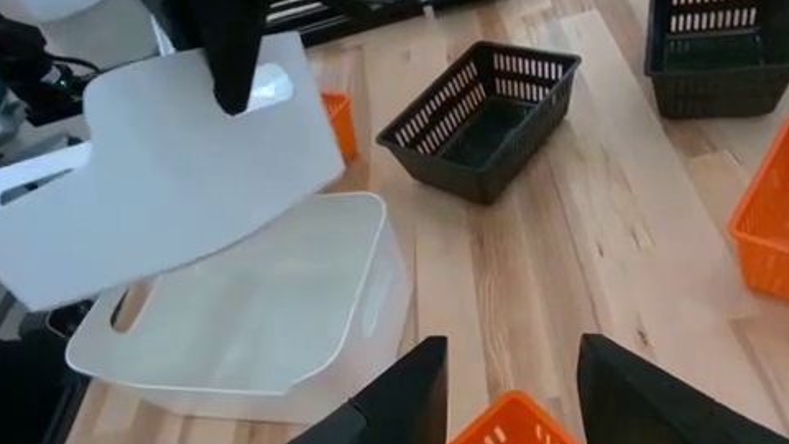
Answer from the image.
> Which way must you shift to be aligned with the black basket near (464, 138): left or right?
left
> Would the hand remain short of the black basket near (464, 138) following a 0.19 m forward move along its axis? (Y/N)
Y
